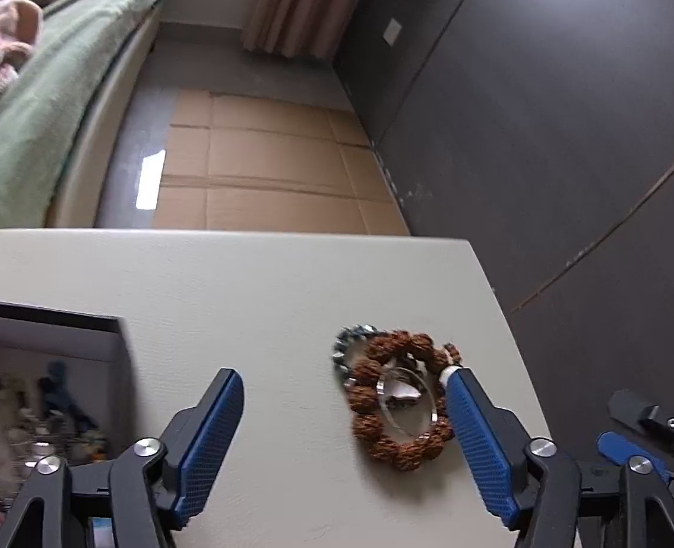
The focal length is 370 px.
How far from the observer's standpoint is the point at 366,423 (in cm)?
19.8

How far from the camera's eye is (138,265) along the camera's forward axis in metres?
0.22

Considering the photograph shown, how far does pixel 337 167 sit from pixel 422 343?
0.92m

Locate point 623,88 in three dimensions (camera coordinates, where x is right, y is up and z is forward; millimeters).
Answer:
(486, 319, 418)

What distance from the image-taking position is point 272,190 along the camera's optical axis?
3.023ft

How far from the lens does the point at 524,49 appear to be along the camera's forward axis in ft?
1.98

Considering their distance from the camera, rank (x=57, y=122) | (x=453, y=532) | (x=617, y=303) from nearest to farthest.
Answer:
(x=453, y=532) → (x=57, y=122) → (x=617, y=303)

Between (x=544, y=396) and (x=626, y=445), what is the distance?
0.51m

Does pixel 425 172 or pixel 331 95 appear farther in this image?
pixel 331 95

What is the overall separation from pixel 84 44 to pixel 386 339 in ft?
1.88

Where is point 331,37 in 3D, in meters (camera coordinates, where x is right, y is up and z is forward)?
(-0.029, 1.005, 1.326)

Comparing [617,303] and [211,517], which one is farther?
[617,303]

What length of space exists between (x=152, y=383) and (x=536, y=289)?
2.169ft

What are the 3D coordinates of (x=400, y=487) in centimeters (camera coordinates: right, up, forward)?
(3.9, -13.1, 19.6)

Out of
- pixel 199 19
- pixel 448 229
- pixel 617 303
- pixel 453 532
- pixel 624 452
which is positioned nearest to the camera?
pixel 624 452

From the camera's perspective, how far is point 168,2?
3.510 feet

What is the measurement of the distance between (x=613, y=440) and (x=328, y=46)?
1.64 meters

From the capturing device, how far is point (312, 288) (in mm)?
258

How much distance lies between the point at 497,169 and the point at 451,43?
409 mm

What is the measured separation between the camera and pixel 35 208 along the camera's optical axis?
0.28 meters

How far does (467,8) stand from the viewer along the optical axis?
0.74m

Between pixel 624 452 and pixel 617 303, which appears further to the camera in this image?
pixel 617 303

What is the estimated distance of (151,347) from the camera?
0.632 feet
